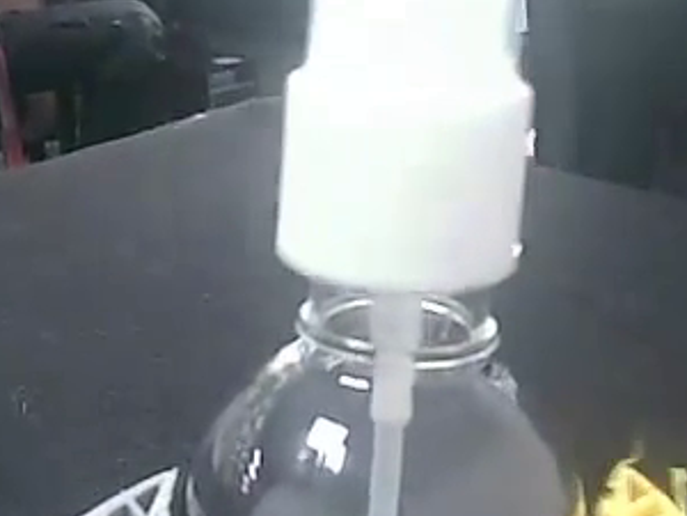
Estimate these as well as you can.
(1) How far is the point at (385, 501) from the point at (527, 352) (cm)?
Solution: 23.2 cm
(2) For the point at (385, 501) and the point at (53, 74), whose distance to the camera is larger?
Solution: the point at (53, 74)
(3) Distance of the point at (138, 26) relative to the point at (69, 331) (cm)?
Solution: 219.5 cm
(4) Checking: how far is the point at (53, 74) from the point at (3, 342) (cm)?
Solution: 206.2 cm
